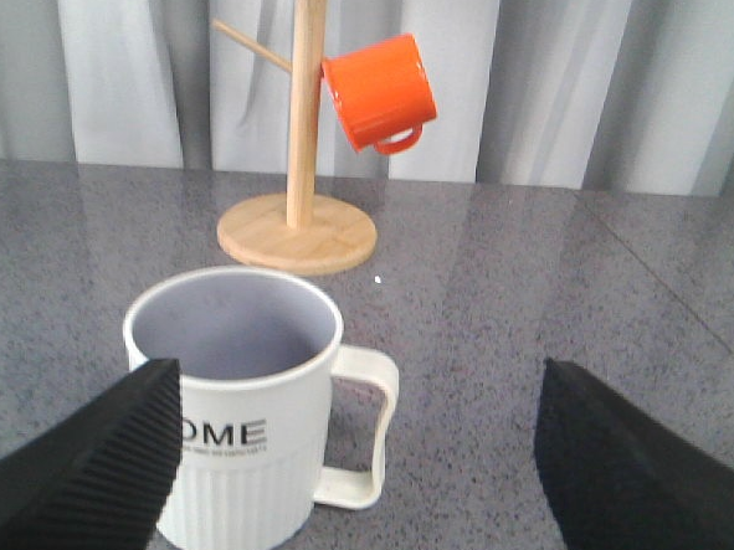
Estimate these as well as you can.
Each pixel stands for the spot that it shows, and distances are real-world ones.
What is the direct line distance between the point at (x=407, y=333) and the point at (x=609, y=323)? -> 15.1 cm
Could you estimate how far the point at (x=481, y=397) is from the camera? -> 36.2 cm
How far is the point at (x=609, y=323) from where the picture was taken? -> 44.5 cm
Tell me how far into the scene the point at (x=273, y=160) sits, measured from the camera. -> 63.0 cm
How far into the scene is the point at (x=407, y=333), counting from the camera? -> 41.0 cm
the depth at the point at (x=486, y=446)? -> 32.9 cm
